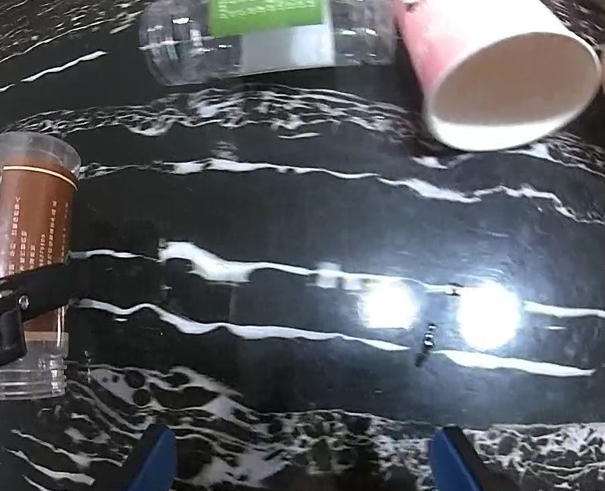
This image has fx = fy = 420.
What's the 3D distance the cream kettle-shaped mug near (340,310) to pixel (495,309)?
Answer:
cream kettle-shaped mug not found
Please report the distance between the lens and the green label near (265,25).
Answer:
approx. 18.5 centimetres
